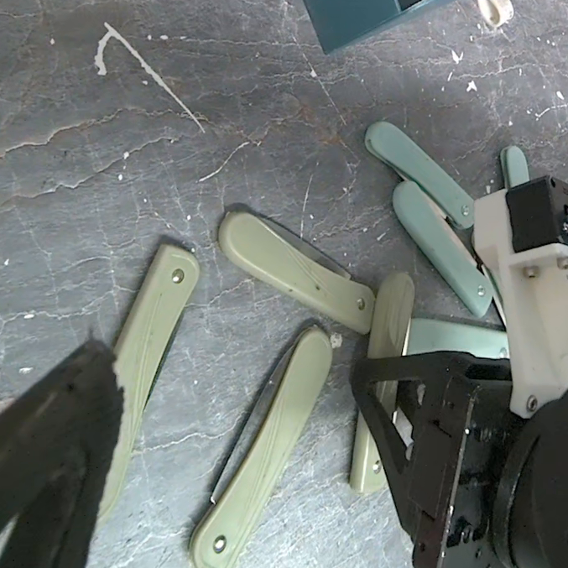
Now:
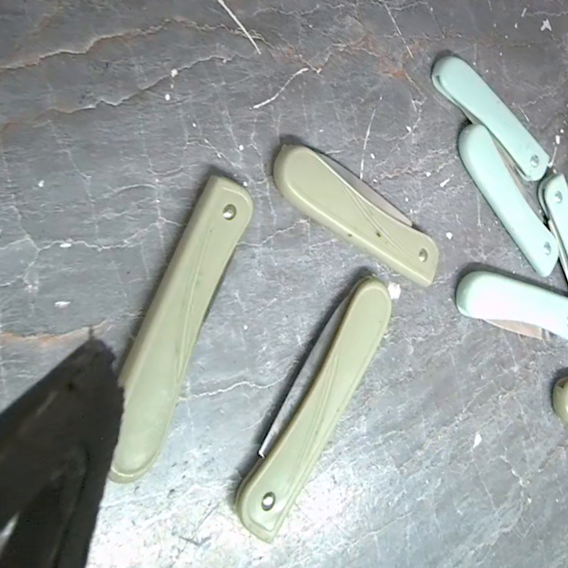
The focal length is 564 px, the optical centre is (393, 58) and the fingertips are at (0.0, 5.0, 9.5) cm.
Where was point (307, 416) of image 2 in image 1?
[255, 460]
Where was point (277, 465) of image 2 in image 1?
[227, 509]
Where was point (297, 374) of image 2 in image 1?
[245, 423]
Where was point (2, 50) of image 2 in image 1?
out of view
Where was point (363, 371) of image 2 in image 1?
[308, 416]
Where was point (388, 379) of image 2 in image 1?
[334, 424]
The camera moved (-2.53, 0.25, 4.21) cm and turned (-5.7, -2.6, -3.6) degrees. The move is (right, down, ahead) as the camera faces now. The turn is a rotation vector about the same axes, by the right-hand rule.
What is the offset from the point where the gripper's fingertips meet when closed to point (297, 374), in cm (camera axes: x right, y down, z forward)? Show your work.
In image 1: (245, 423)
Lens distortion: small, but non-square pixels can throw off triangulation
Depth ≈ 24.5 cm
Right of the camera ≈ -4.2 cm
Down from the camera ≈ 12.9 cm
Offset = (right, down, depth) - fingertips = (-4.2, 12.9, 24.5) - (0.0, 5.0, 9.5) = (-4.2, 7.9, 15.0) cm
Between the fingers? no
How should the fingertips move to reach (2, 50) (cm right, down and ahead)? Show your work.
In image 1: out of view, so can't triangulate
Depth ≈ 20.1 cm
Right of the camera = (x - centre x) * depth / focal length = (2 - 393) * 20.1 / 564 = -13.9 cm
Down from the camera = (y - centre y) * depth / focal length = (50 - 58) * 20.1 / 564 = -0.3 cm
Offset = (right, down, depth) - fingertips = (-13.9, -0.3, 20.1) - (0.0, 5.0, 9.5) = (-13.9, -5.3, 10.6) cm
Between the fingers? no
